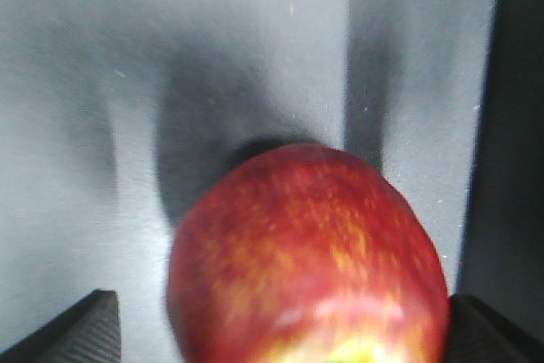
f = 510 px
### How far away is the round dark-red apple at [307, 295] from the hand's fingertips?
2.7 cm

